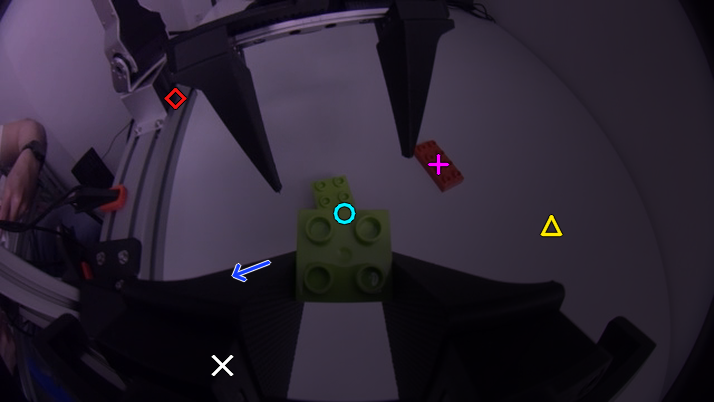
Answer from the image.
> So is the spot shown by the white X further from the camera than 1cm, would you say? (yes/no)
yes
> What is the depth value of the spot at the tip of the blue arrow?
about 6.1cm
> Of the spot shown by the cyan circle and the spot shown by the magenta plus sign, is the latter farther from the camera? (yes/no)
yes
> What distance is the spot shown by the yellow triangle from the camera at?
about 24.3cm
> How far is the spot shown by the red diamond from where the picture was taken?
about 29.1cm
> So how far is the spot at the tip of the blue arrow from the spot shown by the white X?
about 3.3cm
